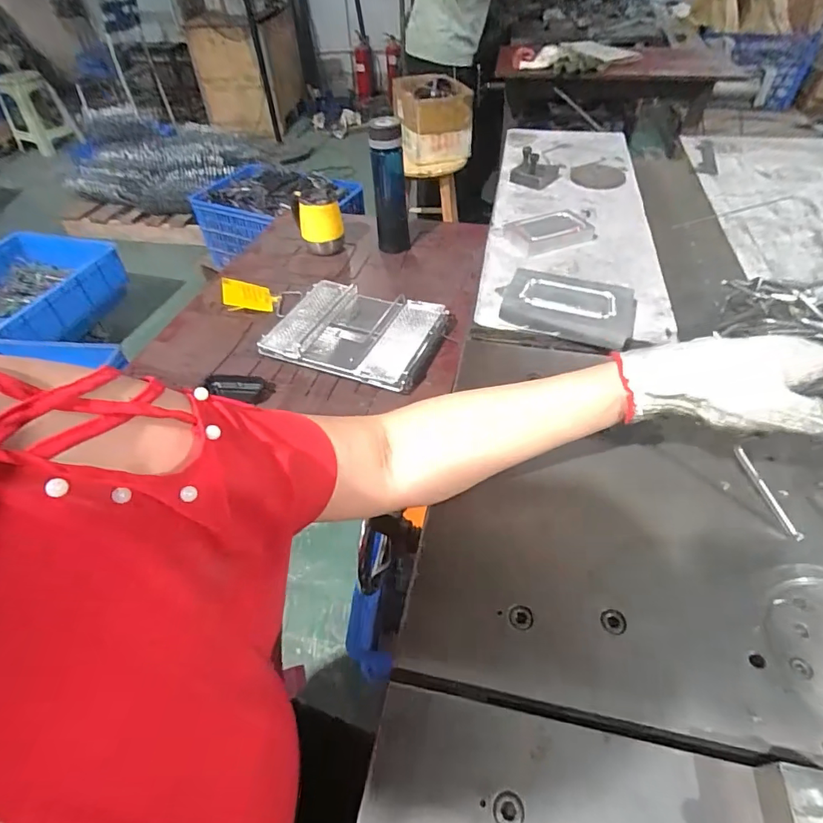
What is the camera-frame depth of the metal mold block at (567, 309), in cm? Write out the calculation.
Opposite edges: (502, 294), (635, 321)
Actual size across the view ≈ 16.0 cm
Apparent size = √((635 - 502)² + (321 - 294)²) = 136 px
Focal length ≈ 480 px
Depth = focal length · actual size / apparent size = 480 · 16.0 / 136 = 56.5 cm
